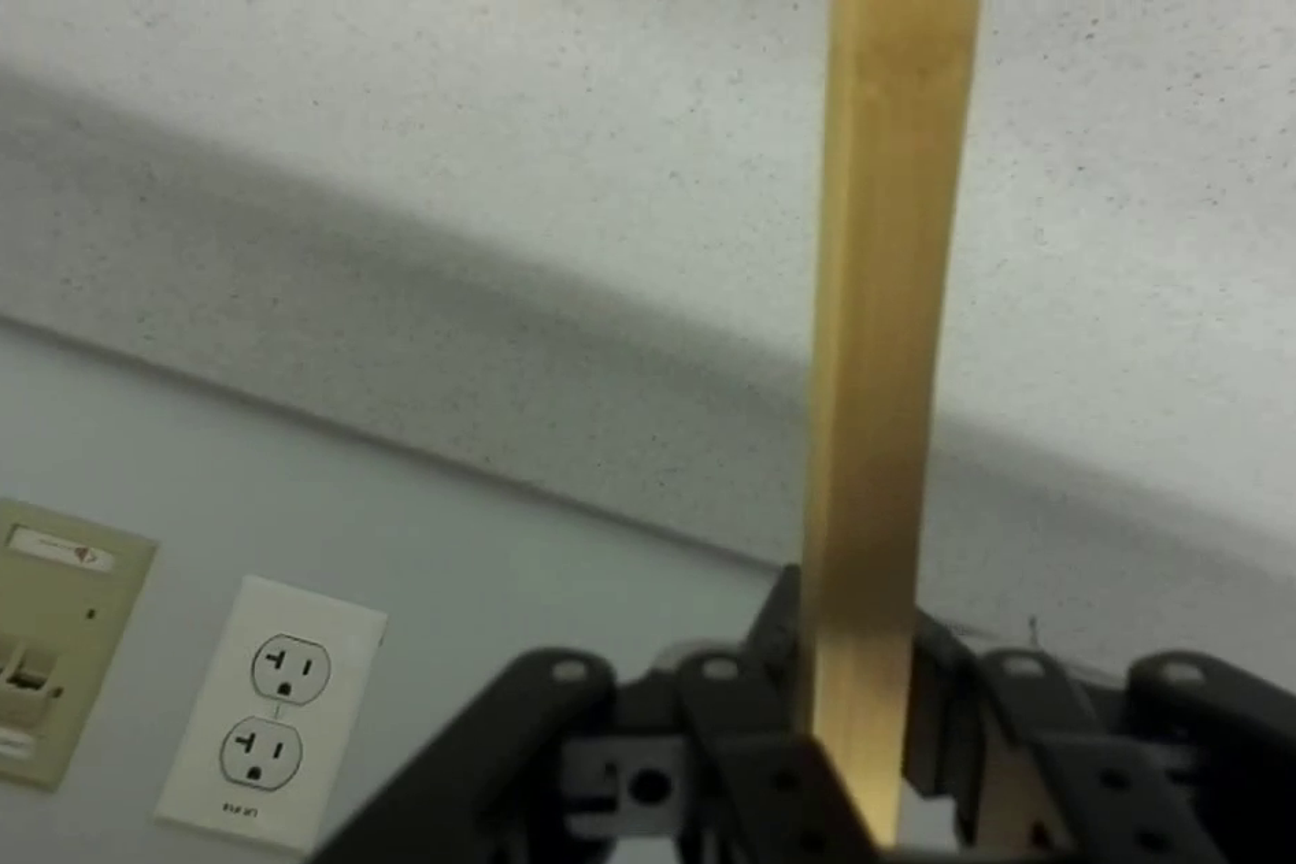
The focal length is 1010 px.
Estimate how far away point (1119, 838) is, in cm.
8.9
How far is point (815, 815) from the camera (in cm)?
9.3
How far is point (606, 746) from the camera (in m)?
0.117
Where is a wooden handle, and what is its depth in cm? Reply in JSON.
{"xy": [898, 39], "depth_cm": 11.0}
